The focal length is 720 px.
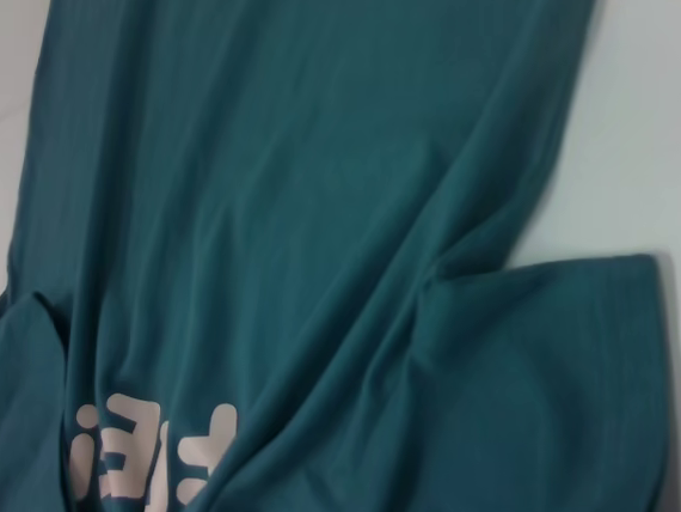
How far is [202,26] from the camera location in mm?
451

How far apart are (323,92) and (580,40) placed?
0.131 metres

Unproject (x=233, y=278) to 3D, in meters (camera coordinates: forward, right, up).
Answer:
(0.358, -0.052, -0.011)

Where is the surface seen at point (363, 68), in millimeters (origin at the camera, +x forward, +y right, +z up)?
(335, 11, 87)

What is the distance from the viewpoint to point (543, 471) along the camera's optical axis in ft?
0.747

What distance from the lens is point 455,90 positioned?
291mm

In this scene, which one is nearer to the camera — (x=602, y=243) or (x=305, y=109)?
(x=602, y=243)

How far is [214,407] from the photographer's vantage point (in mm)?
345

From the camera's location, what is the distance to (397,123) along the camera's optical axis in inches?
12.14

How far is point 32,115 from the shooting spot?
0.605 m

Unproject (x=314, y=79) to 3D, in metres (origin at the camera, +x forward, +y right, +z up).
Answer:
(0.358, -0.013, 0.087)

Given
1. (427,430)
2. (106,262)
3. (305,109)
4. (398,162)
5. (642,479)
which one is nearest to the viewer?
(642,479)

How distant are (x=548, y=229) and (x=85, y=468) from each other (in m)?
0.288

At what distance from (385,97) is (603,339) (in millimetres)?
147

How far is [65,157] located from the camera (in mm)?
543

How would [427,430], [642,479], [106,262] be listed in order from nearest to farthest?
[642,479], [427,430], [106,262]

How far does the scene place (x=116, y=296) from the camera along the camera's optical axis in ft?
1.412

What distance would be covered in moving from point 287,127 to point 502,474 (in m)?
0.201

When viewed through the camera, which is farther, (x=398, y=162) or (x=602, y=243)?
(x=398, y=162)

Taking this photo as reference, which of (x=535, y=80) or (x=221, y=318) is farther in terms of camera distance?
(x=221, y=318)

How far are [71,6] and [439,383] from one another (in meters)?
0.500

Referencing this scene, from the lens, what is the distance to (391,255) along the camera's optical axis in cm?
28.8
